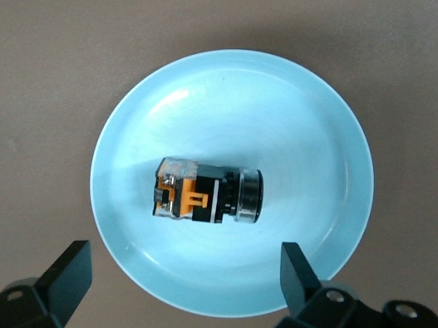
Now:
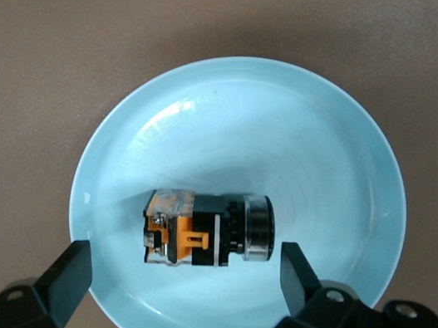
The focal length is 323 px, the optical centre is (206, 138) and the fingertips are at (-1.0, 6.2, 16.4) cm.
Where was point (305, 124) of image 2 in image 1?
[297, 114]
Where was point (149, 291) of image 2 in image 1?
[154, 242]
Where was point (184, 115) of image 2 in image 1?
[194, 95]
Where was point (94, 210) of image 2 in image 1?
[111, 171]
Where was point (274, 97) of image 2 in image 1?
[273, 88]
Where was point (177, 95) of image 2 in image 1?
[190, 78]
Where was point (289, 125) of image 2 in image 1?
[284, 113]
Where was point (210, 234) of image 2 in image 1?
[209, 195]
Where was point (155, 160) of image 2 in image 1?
[167, 132]
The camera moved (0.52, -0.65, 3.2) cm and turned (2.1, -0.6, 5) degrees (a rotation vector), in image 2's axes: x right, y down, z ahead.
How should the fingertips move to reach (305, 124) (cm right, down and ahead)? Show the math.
Same point in image 1: (297, 114)
Lens distortion: small
Corrected for the turn = (297, 114) rotated by (-2.1, 0.6, -5) degrees = (298, 118)
Shift in x = 298 − 305 = -7 px, too small to triangulate
Estimated depth ≈ 17.5 cm
Right of the camera = (x − centre x) × depth / focal length = (305 − 206) × 17.5 / 323 = 5.4 cm
Down from the camera = (y − centre y) × depth / focal length = (124 − 138) × 17.5 / 323 = -0.8 cm
From the fingertips = (right, down, depth) − fingertips = (5.4, -0.8, 17.5) − (-1.0, 6.2, 16.4) = (6.4, -7.0, 1.1) cm
Would closing now pinch that exact spot? no
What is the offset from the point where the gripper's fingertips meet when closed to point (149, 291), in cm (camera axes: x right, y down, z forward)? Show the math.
Same point in image 1: (154, 242)
Lens distortion: small
Corrected for the turn = (154, 242) rotated by (-2.1, 0.6, -5) degrees = (167, 259)
Shift in y = 259 − 291 = -32 px
Pixels from centre = 259 − 138 = 121 px
Depth = (focal length × move down − pixels from centre × move ahead) / shift = (323 × (-0.65) − 121 × 3.2) / (-32) = (-209.95 − 387.2) / (-32) = -597.15 / (-32) = 18.7 cm
Right of the camera = (x − centre x) × depth / focal length = (149 − 206) × 18.7 / 323 = -3.3 cm
Down from the camera = (y − centre y) × depth / focal length = (291 − 138) × 18.7 / 323 = 8.9 cm
From the fingertips = (right, down, depth) − fingertips = (-3.3, 8.9, 18.7) − (-1.0, 6.2, 16.4) = (-2.3, 2.7, 2.3) cm
Would closing now pinch that exact spot? no
